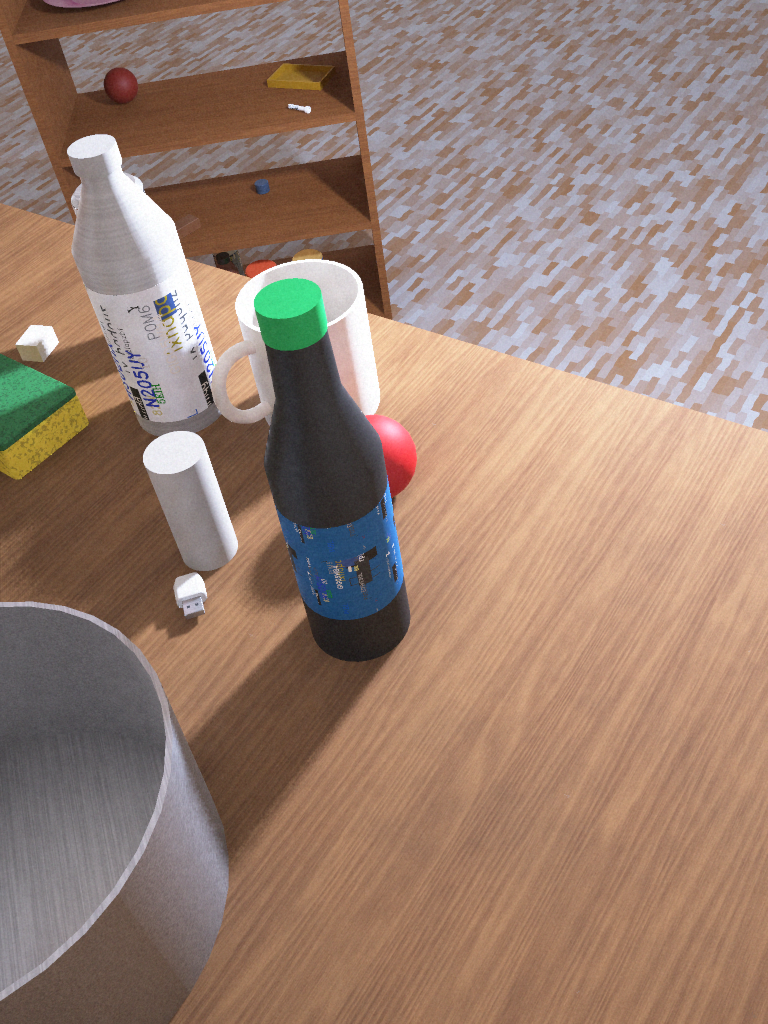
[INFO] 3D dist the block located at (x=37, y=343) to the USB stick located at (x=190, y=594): 315mm
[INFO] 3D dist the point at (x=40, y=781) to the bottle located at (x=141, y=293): 307mm
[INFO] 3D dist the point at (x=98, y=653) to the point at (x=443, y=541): 233mm
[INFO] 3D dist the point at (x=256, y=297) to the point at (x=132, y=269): 232mm
